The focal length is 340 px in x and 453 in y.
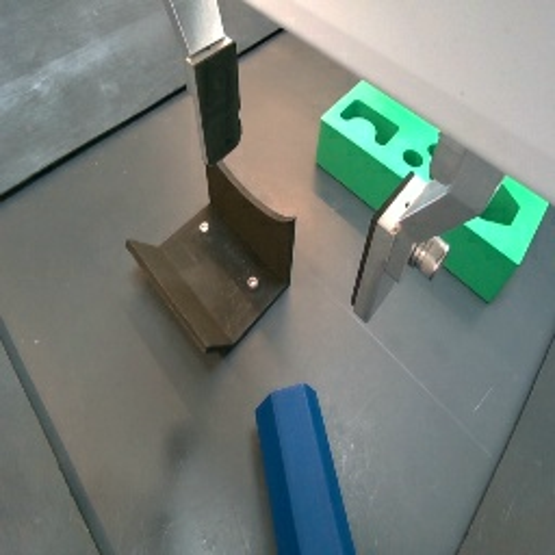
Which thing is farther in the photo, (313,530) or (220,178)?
(220,178)

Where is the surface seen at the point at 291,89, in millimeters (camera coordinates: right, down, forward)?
(30, -209, 500)

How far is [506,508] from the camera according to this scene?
24.0cm

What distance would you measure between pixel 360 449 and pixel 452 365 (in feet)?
0.358

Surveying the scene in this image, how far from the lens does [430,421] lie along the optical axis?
285 mm

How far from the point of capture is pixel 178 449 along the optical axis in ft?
0.889

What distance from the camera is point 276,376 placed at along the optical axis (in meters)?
0.301

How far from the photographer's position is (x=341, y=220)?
38.7cm

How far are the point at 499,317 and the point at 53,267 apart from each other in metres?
0.455

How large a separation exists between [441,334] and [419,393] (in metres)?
0.055

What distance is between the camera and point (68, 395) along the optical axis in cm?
28.8

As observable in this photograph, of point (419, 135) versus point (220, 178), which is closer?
point (220, 178)

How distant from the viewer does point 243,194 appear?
320 millimetres

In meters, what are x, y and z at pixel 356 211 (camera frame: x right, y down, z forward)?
(0.099, -0.057, 0.393)

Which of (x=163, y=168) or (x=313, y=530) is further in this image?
(x=163, y=168)

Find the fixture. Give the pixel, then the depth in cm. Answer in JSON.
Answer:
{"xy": [217, 265], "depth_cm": 34.4}

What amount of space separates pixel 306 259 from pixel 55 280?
0.258m

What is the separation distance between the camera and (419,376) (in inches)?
11.94
